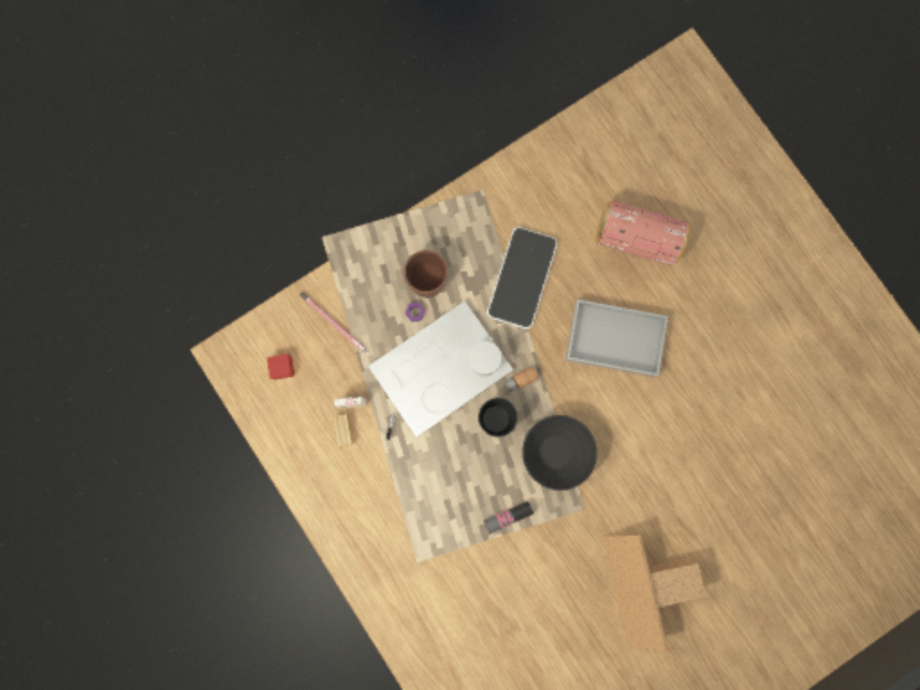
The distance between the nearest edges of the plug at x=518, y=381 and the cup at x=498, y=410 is 0.022 meters.
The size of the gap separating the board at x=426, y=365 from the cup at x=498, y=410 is 0.021 meters.
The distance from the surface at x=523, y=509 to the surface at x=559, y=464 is 0.084 meters.
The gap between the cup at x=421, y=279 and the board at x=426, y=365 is 0.031 meters.
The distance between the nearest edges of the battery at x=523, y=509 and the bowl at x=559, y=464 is 0.035 meters.
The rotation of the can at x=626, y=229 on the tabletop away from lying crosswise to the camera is 17°.
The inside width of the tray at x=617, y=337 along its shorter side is 0.082 meters.
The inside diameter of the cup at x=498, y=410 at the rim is 0.052 meters.
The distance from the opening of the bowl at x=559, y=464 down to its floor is 0.047 meters.
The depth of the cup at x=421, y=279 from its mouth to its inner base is 0.054 meters.
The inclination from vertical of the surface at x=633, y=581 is 33°.
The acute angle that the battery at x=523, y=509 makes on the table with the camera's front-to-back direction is 67°.
